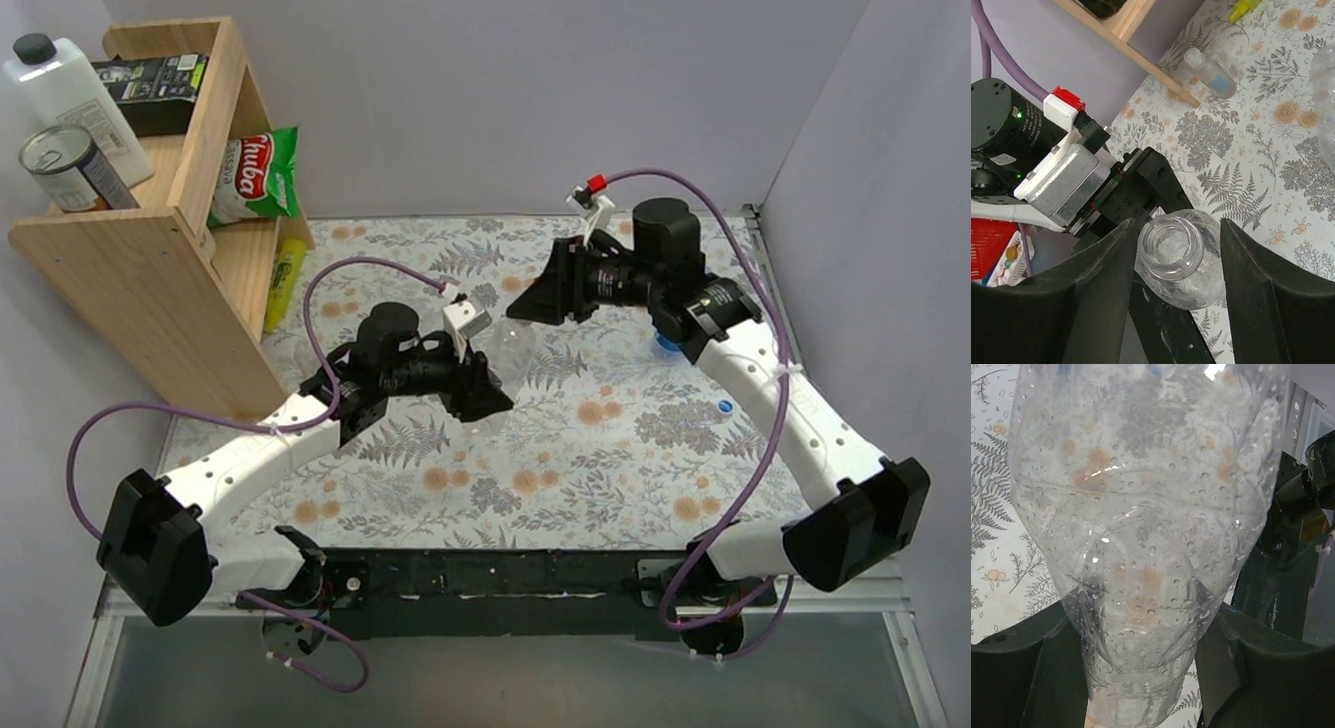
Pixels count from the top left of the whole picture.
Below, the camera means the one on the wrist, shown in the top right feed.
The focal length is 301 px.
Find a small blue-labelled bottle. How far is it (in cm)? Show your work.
Location: (1210, 74)
Endpoints: (1201, 81), (1218, 65)
Apparent size = √((1218 - 1201)² + (81 - 65)²) = 23 px
Real size ≈ 3.9 cm
Depth = focal length × real size / apparent size = 301 × 3.9 / 23 = 51.0 cm
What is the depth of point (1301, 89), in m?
0.473
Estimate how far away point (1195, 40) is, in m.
0.666
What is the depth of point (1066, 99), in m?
0.165
